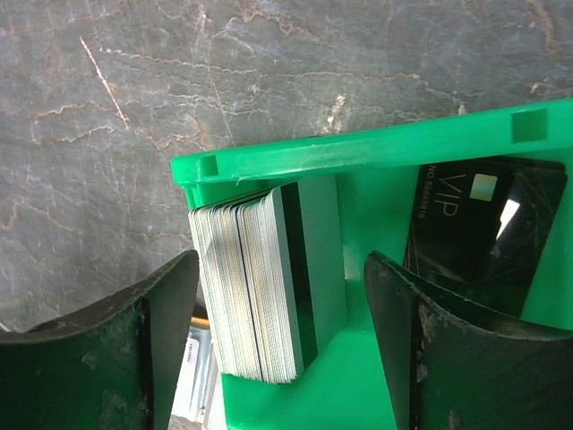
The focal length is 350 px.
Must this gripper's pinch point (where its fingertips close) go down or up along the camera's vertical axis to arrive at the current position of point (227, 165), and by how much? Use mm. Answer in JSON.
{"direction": "up", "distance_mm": 34}

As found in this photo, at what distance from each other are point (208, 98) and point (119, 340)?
158mm

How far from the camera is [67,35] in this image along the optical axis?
23.8 cm

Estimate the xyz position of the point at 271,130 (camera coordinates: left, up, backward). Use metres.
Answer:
(0.007, 0.047, -0.191)

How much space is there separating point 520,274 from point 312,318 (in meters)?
0.09

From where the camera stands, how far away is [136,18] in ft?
0.69

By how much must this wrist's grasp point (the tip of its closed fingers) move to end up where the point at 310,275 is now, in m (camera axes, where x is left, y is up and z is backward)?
(-0.014, -0.009, -0.011)

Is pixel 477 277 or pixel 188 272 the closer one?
pixel 188 272

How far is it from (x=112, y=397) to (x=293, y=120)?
0.15m

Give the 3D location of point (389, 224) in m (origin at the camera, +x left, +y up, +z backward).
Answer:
(-0.052, -0.004, -0.175)

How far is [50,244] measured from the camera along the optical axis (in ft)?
1.03

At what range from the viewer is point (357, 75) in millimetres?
164

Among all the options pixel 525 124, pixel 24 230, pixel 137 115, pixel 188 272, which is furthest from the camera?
pixel 24 230

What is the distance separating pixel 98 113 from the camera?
0.24m

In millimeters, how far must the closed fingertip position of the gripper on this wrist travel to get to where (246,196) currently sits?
32

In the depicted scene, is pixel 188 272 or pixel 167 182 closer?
pixel 188 272

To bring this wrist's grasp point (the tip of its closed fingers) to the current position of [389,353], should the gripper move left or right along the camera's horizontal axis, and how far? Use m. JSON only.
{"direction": "right", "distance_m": 0.036}

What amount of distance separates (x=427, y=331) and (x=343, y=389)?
0.285 feet

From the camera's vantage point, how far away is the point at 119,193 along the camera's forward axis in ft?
0.84

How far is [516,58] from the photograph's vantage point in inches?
5.40

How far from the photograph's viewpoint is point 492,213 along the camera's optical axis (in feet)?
0.50

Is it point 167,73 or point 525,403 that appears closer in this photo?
point 525,403

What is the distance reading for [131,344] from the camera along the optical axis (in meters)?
0.08

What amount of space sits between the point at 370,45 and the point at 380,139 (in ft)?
0.28

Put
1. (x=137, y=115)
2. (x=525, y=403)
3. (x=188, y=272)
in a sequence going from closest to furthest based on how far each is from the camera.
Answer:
1. (x=525, y=403)
2. (x=188, y=272)
3. (x=137, y=115)

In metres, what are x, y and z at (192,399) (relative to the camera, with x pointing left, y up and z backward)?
(0.074, -0.145, -0.275)

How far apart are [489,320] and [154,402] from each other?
89mm
